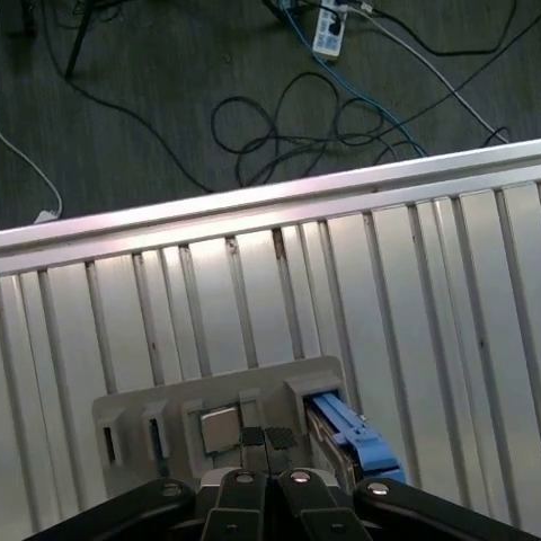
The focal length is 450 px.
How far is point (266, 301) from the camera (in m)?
0.380
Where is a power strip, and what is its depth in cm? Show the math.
Pixel: (326, 42)
Edge pixels: (315, 27), (343, 32)
Span in the image = sqrt((343 - 315)^2 + (32 - 27)^2) = 28 px
Actual span ≈ 7.8 cm
Distance = focal length * actual span / span in the image = 450 * 7.8 / 28 = 125.4 cm
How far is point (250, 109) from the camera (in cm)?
123.0
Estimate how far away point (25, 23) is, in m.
1.189
